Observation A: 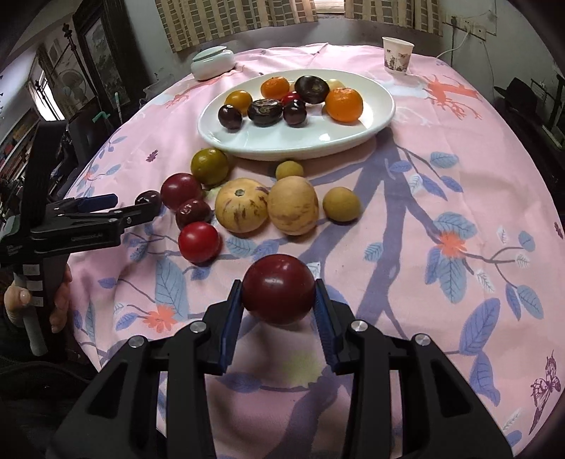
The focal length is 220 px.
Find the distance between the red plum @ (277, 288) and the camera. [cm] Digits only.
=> 10.1
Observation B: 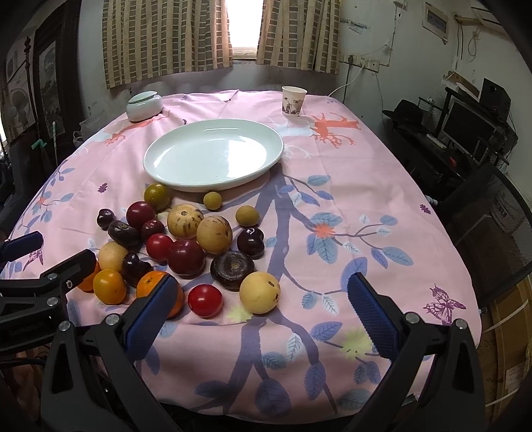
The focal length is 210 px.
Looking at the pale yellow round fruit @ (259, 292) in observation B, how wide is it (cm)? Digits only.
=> 3.6
